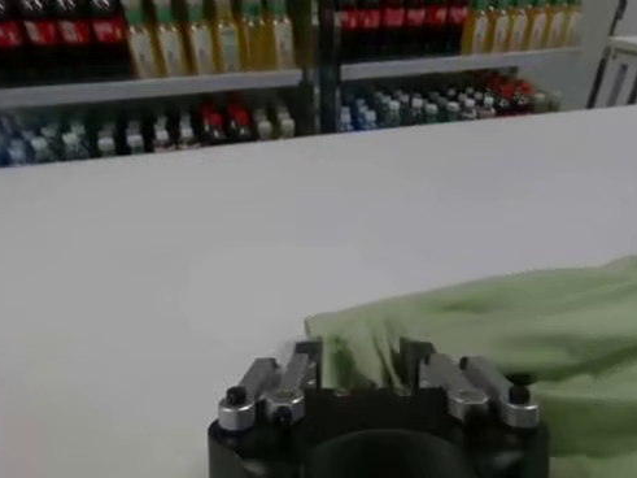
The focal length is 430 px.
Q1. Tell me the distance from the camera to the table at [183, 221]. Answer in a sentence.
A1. The distance between the lens and the table at [183, 221] is 411 millimeters.

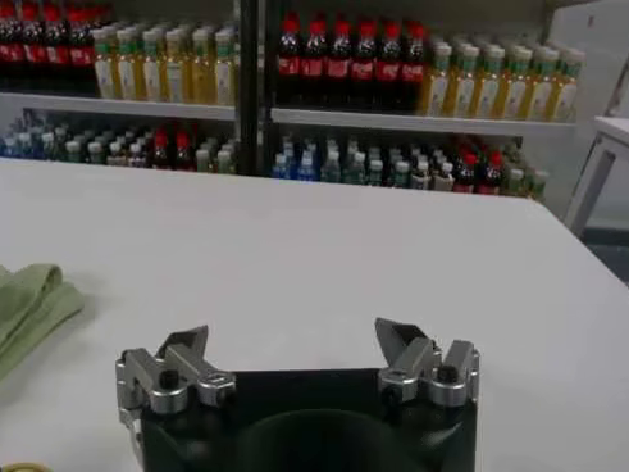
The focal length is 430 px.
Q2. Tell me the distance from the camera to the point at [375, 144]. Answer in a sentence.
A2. The distance between the lens and the point at [375, 144] is 1517 millimeters.

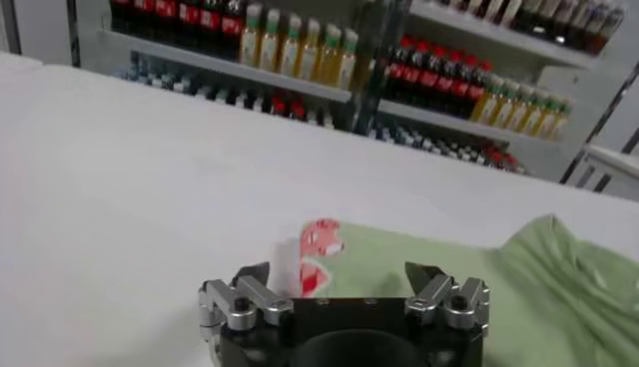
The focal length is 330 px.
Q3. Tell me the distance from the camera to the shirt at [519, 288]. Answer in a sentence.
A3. The distance between the lens and the shirt at [519, 288] is 325 millimeters.

